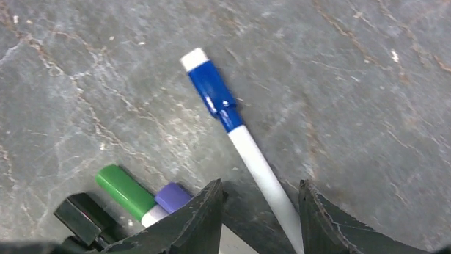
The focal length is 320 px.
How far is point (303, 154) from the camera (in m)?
0.154
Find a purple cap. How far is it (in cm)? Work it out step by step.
Pixel: (173, 197)
Opposite edges: (162, 208), (182, 188)
Apparent size = √((182 - 162)² + (208 - 188)²) = 28 px
Real size ≈ 1.3 cm
Depth = focal length × real size / apparent size = 320 × 1.3 / 28 = 14.9 cm
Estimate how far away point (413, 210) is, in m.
0.152
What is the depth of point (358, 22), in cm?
15.6
